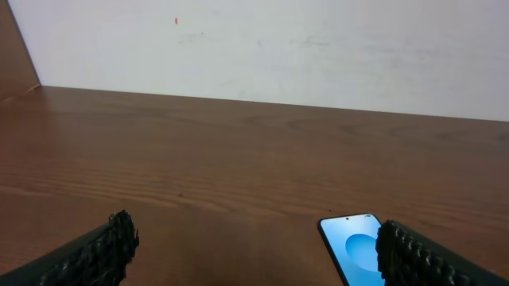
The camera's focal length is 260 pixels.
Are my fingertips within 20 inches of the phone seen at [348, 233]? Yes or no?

yes

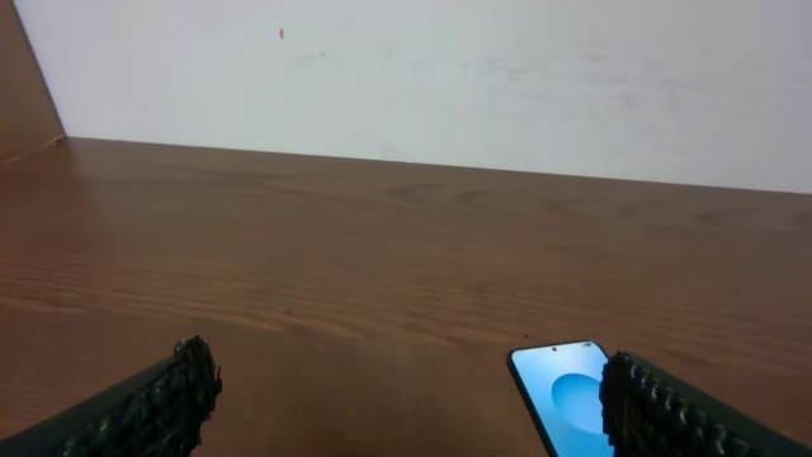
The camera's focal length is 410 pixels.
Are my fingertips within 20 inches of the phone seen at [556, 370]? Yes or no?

yes

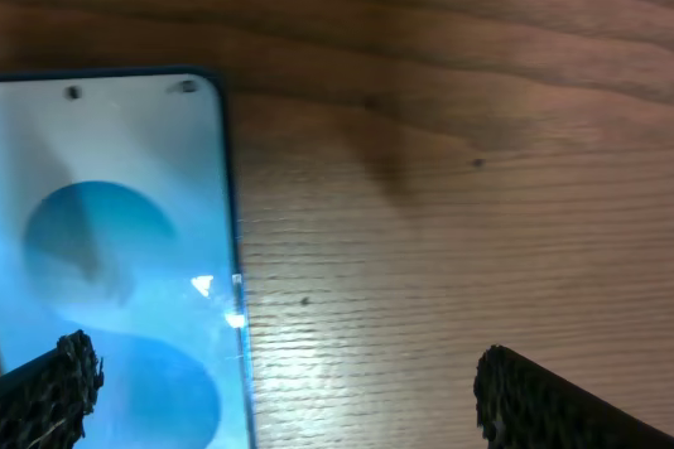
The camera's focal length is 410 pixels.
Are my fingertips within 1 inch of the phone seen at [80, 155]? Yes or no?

no

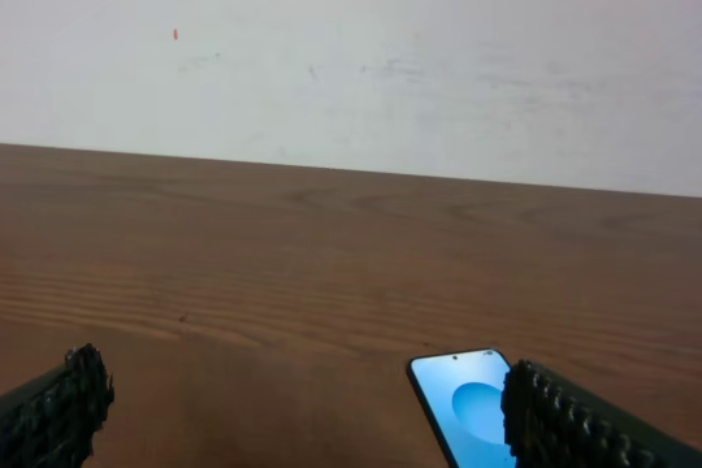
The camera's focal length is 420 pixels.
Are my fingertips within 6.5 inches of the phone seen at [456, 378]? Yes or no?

no

